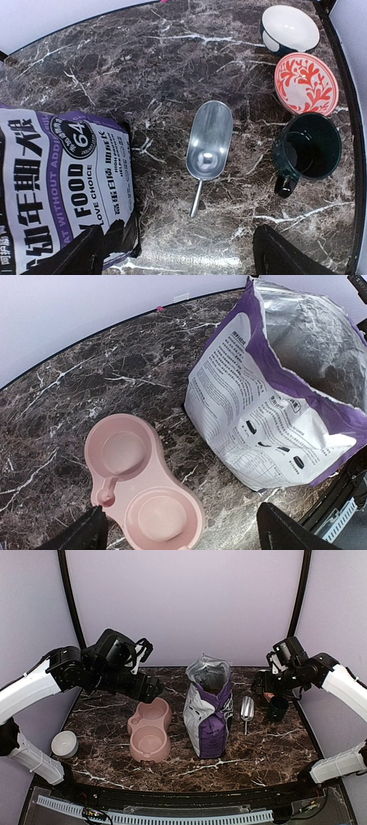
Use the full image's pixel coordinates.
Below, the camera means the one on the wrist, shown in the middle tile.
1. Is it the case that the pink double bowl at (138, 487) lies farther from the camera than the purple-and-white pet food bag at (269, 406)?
yes
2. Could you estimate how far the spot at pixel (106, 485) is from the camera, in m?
0.316m
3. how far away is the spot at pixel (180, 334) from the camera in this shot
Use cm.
53.1cm
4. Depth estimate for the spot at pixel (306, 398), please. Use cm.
15.0cm
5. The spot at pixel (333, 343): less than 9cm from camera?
no
